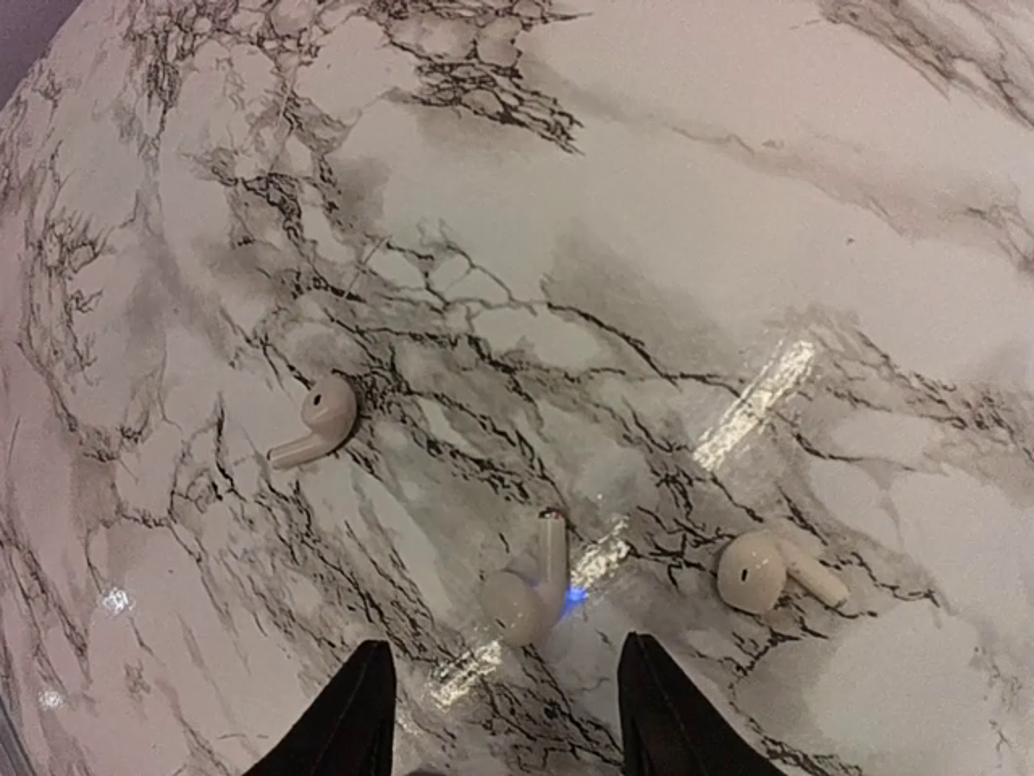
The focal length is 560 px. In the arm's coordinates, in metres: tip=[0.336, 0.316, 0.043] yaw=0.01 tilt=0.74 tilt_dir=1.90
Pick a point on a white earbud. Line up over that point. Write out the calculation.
White earbud: at (328, 411)
Where the gripper would land: (544, 634)
Gap right in the picture ≈ -0.052 m
Gap up in the picture ≈ 0.055 m
Picture right, in the arm's axes = (cos(yaw), sin(yaw)) = (cos(0.01), sin(0.01)) = (1.000, 0.010)
Picture up, in the arm's axes = (-sin(yaw), cos(yaw)) = (-0.010, 1.000)
Move = gap right × picture right + gap up × picture up = -0.052 × (1.000, 0.010) + 0.055 × (-0.010, 1.000) = (-0.053, 0.054) m
Target = tip + move = (0.336, 0.316) + (-0.053, 0.054) = (0.283, 0.370) m
Distance to move = √((-0.053)² + 0.054²) = 0.076 m
Lined up to begin with (within 0.02 m)? 0.076 ≥ 0.02, so no
